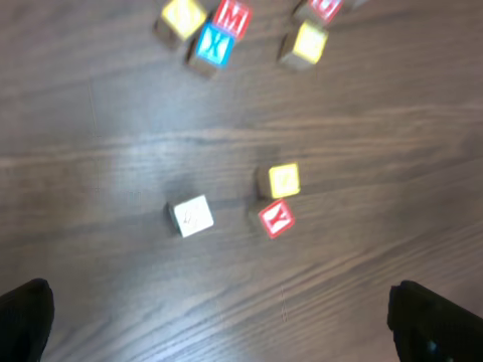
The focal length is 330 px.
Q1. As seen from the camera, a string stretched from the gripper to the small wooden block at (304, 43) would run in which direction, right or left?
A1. right

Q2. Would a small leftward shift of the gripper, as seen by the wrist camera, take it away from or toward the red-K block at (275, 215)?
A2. away from

